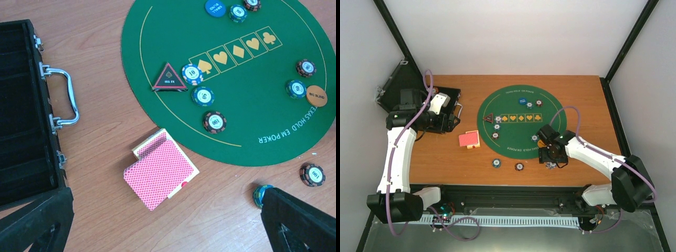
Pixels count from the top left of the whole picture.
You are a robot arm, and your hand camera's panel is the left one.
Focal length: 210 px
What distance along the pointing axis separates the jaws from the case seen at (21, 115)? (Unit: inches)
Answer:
That'd be 9 in.
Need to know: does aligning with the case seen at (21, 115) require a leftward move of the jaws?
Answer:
Yes
